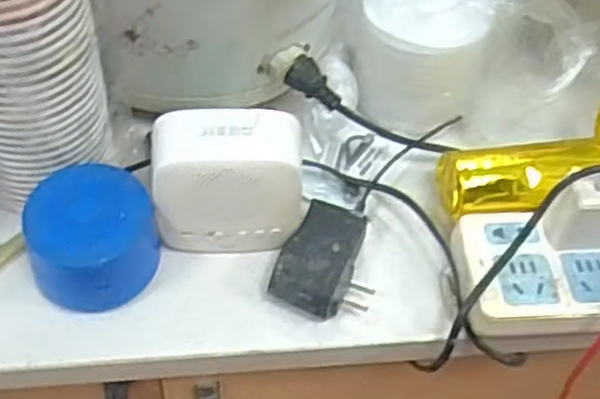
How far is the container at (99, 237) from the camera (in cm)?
45.8
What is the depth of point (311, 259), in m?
0.463
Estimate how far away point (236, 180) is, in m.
0.442
